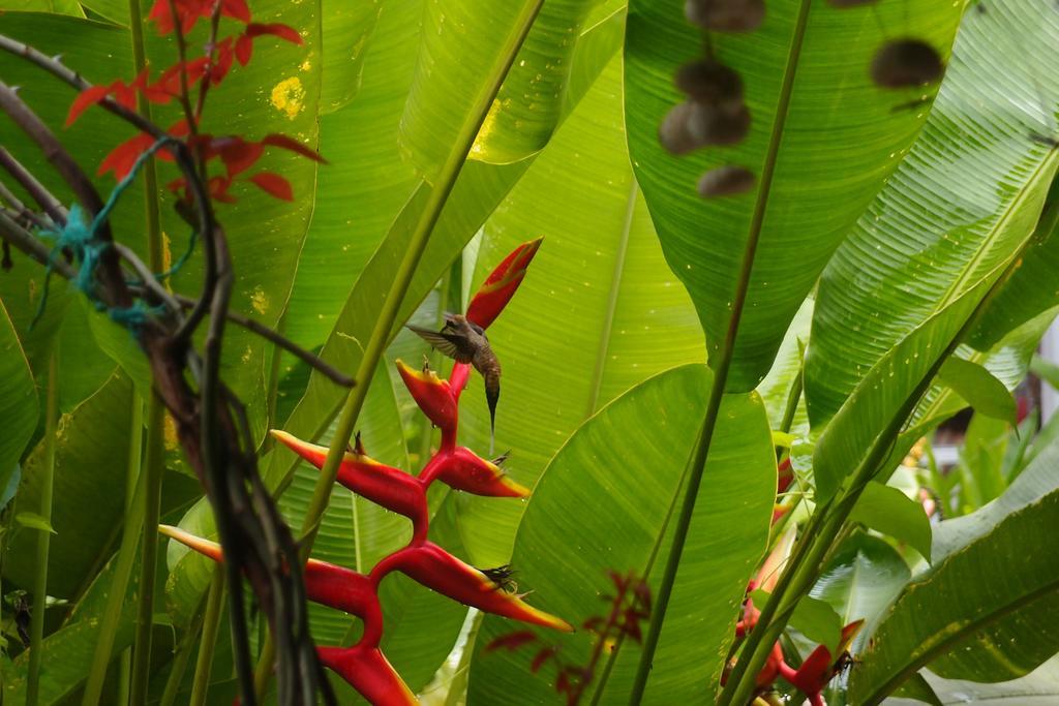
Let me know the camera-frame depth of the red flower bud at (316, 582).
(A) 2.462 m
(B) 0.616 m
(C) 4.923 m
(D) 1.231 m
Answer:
D
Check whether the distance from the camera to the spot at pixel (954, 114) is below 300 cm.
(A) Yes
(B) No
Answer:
A
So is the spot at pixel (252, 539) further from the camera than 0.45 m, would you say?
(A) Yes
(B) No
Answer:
A
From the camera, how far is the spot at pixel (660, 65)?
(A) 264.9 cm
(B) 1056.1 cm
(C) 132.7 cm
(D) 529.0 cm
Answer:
C
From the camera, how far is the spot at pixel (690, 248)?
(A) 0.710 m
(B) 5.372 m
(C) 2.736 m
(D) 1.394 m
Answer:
D
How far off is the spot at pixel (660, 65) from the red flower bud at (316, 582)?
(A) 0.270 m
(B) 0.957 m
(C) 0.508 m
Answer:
C
